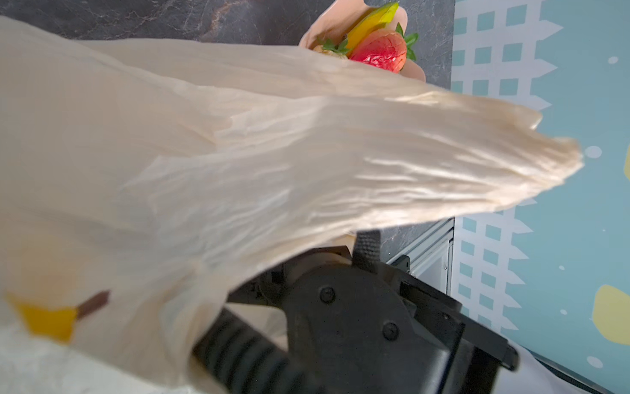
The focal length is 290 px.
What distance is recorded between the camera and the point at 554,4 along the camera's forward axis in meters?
0.528

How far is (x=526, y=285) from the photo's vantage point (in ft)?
2.311

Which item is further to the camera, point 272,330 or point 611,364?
point 611,364

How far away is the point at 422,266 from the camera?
70.1cm

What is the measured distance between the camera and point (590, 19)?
50.8 cm

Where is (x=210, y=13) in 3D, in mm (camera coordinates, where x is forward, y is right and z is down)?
(260, -104, -171)

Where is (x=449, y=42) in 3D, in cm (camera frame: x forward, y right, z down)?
(59.8, 27.2, -30.0)

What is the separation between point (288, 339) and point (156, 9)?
0.896ft

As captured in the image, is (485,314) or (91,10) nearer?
(91,10)

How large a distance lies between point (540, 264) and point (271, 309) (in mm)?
752

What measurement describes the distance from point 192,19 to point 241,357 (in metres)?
0.283

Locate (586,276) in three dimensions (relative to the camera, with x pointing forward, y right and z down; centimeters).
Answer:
(62.8, 51.2, 13.8)

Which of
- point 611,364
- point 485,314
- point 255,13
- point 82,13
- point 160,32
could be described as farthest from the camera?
point 485,314

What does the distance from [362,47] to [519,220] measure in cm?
55.1

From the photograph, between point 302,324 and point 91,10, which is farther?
point 91,10

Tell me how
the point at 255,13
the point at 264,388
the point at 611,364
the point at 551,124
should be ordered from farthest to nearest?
the point at 611,364, the point at 551,124, the point at 255,13, the point at 264,388

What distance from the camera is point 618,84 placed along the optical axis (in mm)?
516

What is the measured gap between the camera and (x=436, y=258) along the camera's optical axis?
2.442 ft

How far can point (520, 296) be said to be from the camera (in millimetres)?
722

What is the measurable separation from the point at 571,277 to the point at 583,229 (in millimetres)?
99

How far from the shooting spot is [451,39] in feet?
1.966

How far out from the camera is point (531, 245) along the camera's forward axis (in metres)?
0.673

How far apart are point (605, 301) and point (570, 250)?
0.096 metres
